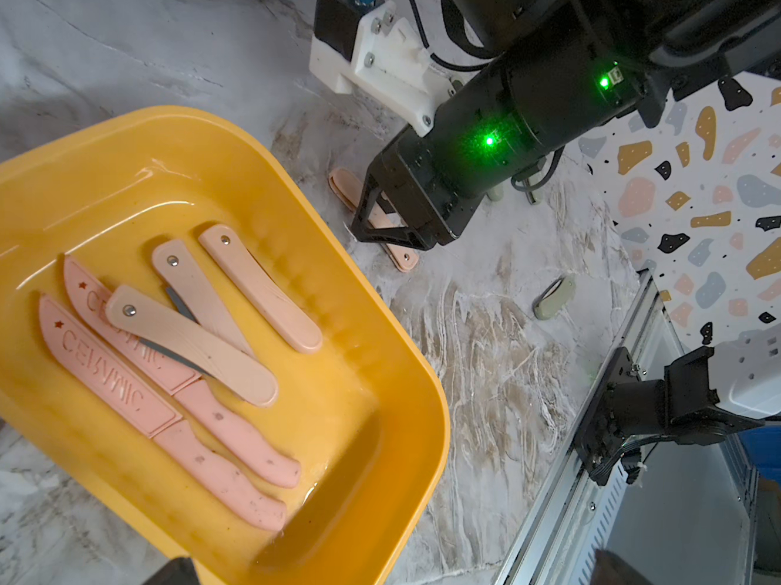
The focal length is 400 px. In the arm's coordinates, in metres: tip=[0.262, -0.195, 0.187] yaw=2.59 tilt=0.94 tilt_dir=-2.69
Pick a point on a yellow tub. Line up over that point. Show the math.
Yellow tub: pixel (159, 173)
Spot straight below the gripper: (217, 513)
Error right in the picture ≈ -0.058 m
Error up in the picture ≈ 0.170 m
Picture right, in the arm's axes = (cos(yaw), sin(yaw)) = (cos(2.59), sin(2.59)) = (-0.852, 0.524)
Picture up, in the arm's axes = (-sin(yaw), cos(yaw)) = (-0.524, -0.852)
Move = error right · picture right + error up · picture up = -0.058 · (-0.852, 0.524) + 0.170 · (-0.524, -0.852) = (-0.040, -0.175) m
Goal = tip + move = (0.262, -0.195) + (-0.040, -0.175) = (0.222, -0.370) m
Distance to move = √((-0.040)² + (-0.175)²) = 0.180 m
Lined up before the move (within 0.02 m)? 0.180 ≥ 0.02, so no
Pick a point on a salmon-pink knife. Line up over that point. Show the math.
Salmon-pink knife: pixel (167, 371)
Spot straight below the gripper: (217, 513)
Error right in the picture ≈ -0.037 m
Error up in the picture ≈ 0.072 m
Picture right, in the arm's axes = (cos(yaw), sin(yaw)) = (cos(2.59), sin(2.59)) = (-0.852, 0.524)
Picture up, in the arm's axes = (-sin(yaw), cos(yaw)) = (-0.524, -0.852)
Move = error right · picture right + error up · picture up = -0.037 · (-0.852, 0.524) + 0.072 · (-0.524, -0.852) = (-0.006, -0.081) m
Goal = tip + move = (0.262, -0.195) + (-0.006, -0.081) = (0.256, -0.276) m
Distance to move = √((-0.006)² + (-0.081)²) = 0.081 m
Lined up before the move (within 0.02 m)? 0.081 ≥ 0.02, so no
